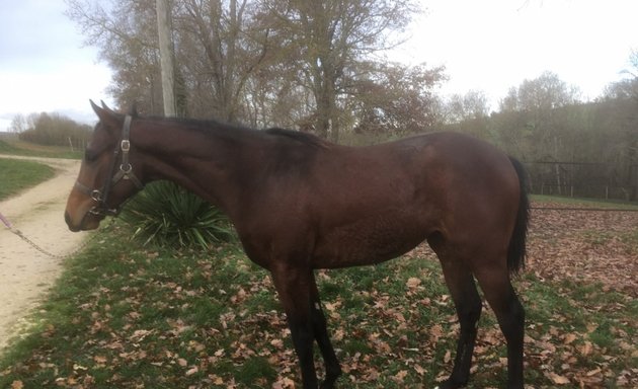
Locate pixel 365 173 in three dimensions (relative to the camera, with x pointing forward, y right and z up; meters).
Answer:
(2.83, 0.31, 0.14)

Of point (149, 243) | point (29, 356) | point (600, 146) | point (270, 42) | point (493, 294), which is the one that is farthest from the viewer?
point (600, 146)

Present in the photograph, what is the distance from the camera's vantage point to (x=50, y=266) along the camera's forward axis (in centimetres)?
645

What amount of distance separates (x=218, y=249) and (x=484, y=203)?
519 cm

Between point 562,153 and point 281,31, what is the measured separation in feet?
77.3

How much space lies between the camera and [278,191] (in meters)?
2.78

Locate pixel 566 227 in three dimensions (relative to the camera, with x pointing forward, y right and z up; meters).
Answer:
(11.71, 6.92, -0.92)

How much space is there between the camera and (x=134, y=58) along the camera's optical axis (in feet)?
60.4

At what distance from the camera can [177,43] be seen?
1539cm

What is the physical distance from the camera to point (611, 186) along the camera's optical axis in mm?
27250

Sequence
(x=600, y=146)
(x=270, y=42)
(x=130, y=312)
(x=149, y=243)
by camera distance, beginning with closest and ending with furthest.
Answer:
(x=130, y=312)
(x=149, y=243)
(x=270, y=42)
(x=600, y=146)

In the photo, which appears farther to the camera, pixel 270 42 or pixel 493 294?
pixel 270 42

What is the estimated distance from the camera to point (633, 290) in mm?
5586

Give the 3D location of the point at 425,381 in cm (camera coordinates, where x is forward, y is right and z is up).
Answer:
(345, 88, -154)

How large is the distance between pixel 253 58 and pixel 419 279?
11.2 metres

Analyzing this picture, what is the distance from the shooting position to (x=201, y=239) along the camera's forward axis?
6988 mm

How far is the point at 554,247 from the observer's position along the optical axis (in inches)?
342

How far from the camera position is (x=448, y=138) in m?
2.92

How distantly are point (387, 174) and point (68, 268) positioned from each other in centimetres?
561

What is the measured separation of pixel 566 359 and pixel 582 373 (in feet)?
0.72

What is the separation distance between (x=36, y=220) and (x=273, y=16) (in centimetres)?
873

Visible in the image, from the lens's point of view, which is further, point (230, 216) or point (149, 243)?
point (149, 243)

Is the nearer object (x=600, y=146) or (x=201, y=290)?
(x=201, y=290)
